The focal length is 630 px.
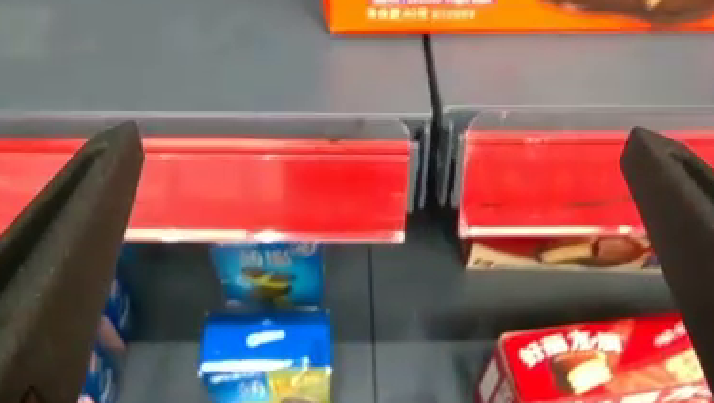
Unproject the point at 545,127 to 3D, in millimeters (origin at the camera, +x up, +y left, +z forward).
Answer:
(27, -68, 226)

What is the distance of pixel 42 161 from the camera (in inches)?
8.65

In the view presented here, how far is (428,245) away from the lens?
689 mm

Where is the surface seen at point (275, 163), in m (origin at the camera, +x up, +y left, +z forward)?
(0.014, 0.029, 0.221)

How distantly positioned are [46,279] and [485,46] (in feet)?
0.65

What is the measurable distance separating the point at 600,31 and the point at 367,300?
1.463ft

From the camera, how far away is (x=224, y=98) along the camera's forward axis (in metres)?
0.23

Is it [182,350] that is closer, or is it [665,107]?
[665,107]

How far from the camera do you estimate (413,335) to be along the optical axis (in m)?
0.63

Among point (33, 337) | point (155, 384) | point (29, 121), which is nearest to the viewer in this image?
point (33, 337)

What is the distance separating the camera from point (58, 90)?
22.8 centimetres

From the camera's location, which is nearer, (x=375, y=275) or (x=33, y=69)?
(x=33, y=69)

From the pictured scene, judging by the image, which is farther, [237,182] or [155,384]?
[155,384]

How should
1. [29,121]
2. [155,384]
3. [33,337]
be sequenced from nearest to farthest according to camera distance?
[33,337] → [29,121] → [155,384]

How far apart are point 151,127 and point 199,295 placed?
45.4cm

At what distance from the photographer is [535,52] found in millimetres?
243

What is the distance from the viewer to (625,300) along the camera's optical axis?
2.154ft

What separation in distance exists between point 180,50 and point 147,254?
0.47m

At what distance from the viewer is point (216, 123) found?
221 millimetres

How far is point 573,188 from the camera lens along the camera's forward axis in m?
0.23

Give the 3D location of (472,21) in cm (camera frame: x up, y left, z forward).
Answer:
(7.1, -4.5, 24.3)

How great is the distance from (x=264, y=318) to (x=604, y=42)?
1.096ft

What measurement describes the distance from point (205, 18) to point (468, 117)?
11.7cm
